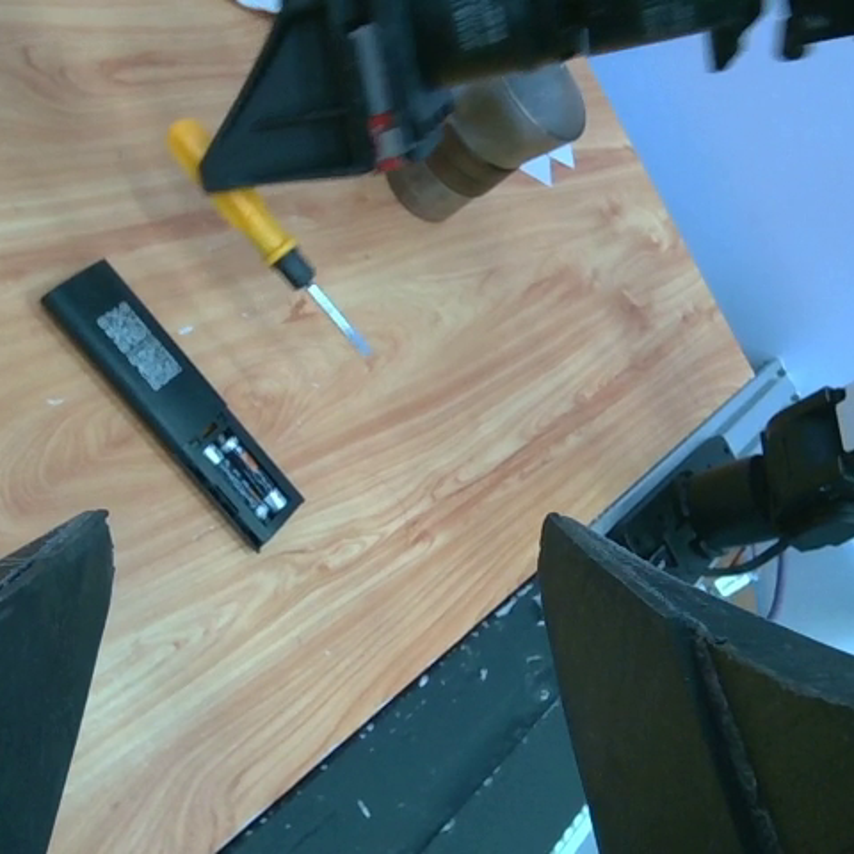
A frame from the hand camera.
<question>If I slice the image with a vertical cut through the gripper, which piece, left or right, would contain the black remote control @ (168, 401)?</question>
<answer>left</answer>
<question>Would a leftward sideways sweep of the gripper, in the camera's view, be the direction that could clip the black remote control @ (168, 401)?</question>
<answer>yes</answer>
